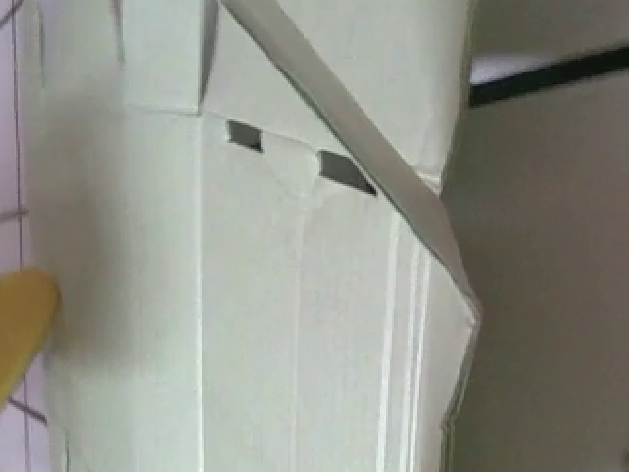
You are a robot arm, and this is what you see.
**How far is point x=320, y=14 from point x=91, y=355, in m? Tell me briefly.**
~0.188 metres

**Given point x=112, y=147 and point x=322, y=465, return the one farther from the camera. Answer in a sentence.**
The more distant is point x=112, y=147.

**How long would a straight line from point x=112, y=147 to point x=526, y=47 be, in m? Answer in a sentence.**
That's roughly 0.175 metres.

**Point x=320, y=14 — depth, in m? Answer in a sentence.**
It's 0.154 metres away.

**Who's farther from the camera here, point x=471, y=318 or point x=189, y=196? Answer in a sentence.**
That's point x=189, y=196.

